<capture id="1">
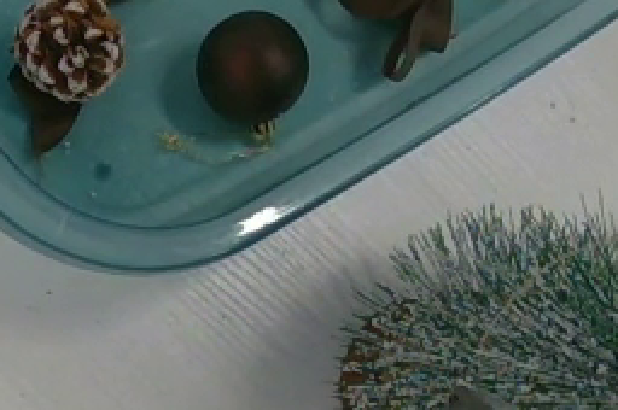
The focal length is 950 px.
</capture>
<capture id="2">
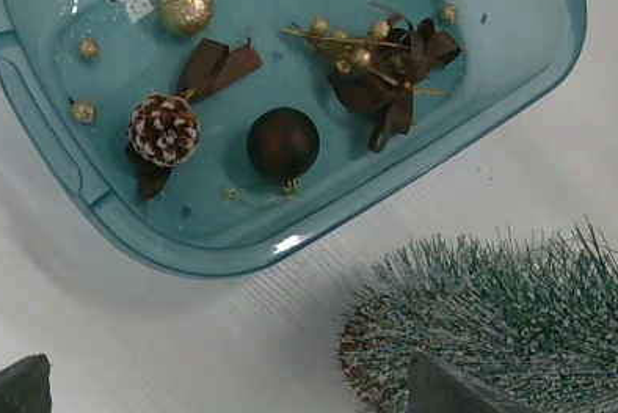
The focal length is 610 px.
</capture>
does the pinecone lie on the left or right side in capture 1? left
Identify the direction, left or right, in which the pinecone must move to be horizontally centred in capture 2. right
